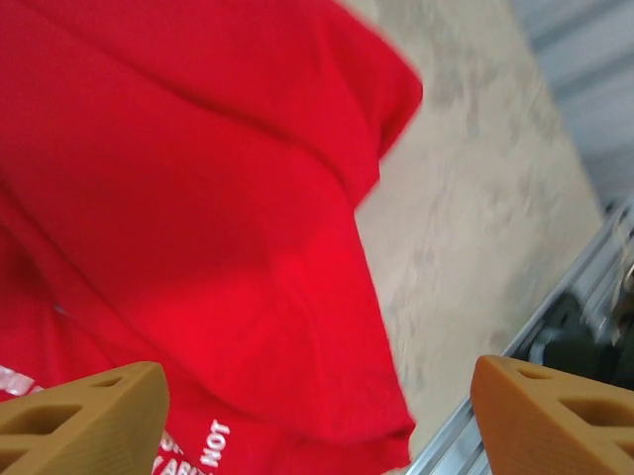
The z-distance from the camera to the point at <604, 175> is 21.4 in.
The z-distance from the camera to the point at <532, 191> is 16.9 in.
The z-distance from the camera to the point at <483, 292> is 14.3 in.
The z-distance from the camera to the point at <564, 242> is 17.5 in.
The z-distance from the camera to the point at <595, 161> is 21.3 in.
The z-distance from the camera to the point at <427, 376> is 12.3 in.
